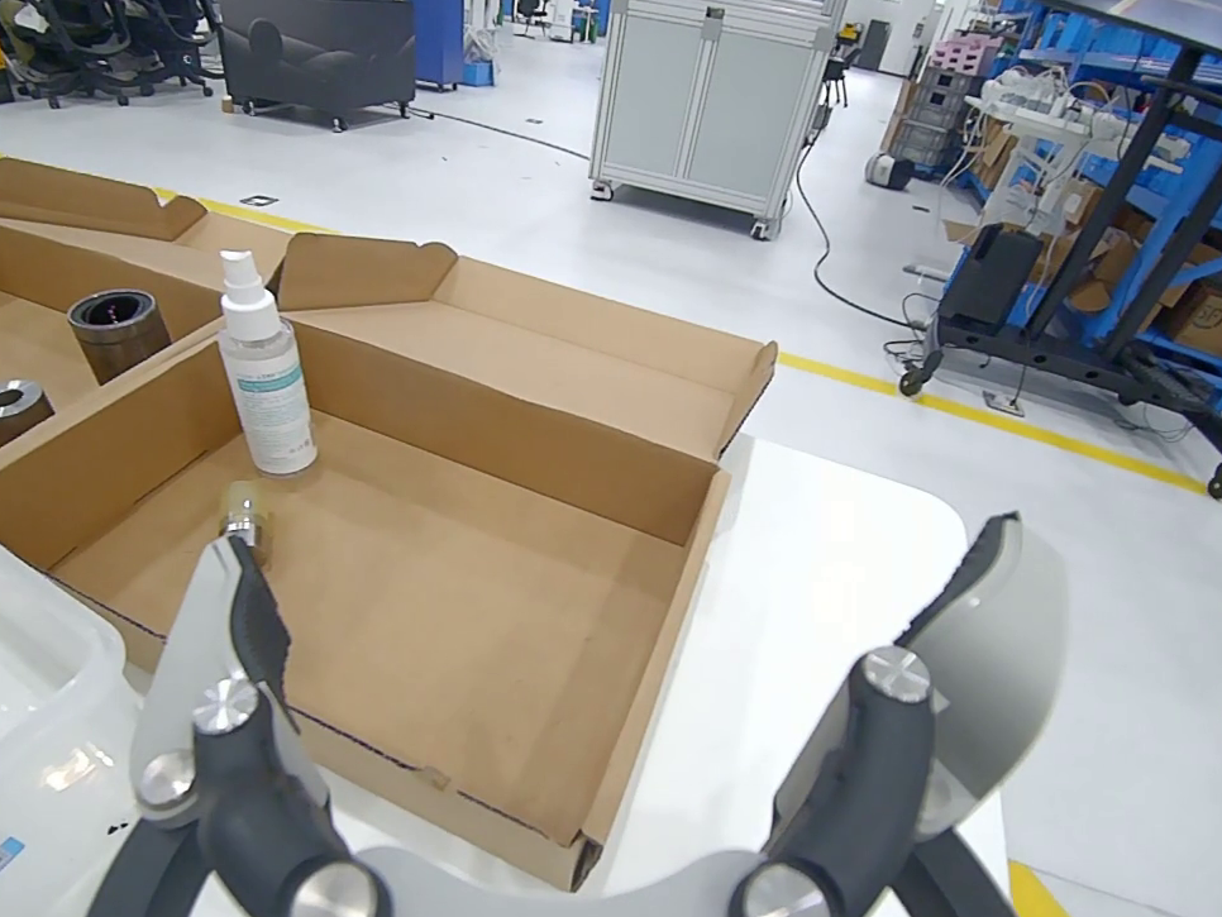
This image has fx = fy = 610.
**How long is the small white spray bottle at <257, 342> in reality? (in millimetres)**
135

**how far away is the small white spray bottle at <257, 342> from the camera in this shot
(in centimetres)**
32.5

